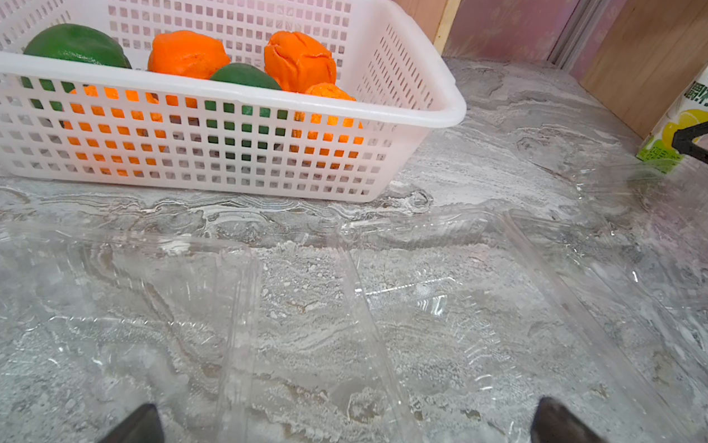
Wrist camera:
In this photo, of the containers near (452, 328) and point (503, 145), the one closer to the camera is the containers near (452, 328).
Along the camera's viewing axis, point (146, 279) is 23.5 cm out.
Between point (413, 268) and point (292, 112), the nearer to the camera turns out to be point (292, 112).
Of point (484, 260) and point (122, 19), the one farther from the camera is point (122, 19).
